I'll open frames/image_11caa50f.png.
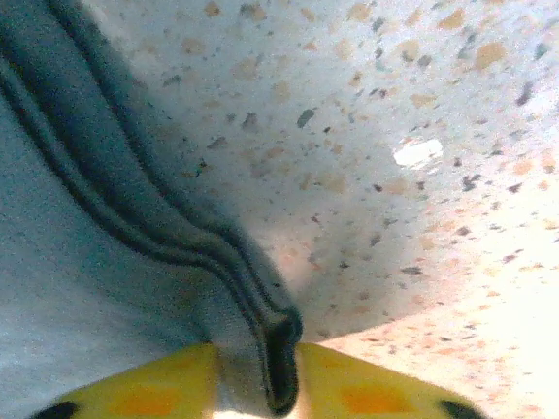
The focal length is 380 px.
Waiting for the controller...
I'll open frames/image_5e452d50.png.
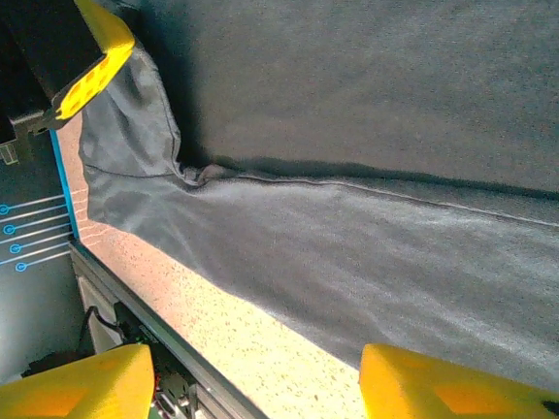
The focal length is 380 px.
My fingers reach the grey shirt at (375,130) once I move 0.055 metres right, 0.033 metres up and 0.105 metres forward.
